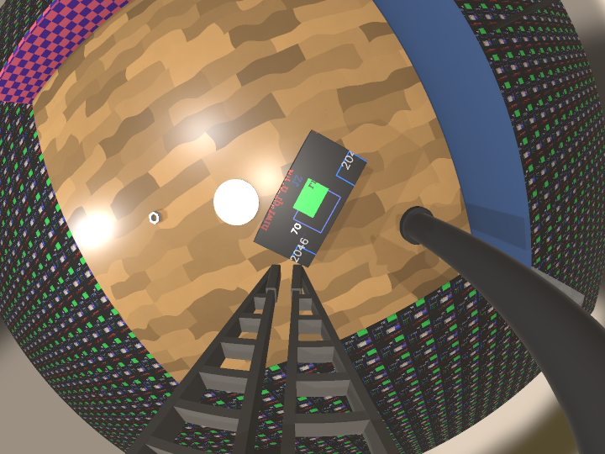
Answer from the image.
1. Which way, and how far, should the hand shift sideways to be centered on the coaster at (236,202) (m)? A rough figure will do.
It's 0.13 m left.
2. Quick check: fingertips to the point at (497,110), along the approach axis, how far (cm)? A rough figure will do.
Something like 24 cm.
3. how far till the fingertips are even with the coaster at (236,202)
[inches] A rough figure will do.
Close to 14 in.
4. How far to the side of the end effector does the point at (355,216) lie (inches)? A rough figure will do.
Maybe 5 in right.
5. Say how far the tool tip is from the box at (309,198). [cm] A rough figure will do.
Something like 30 cm.
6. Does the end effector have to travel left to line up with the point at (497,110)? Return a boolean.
false
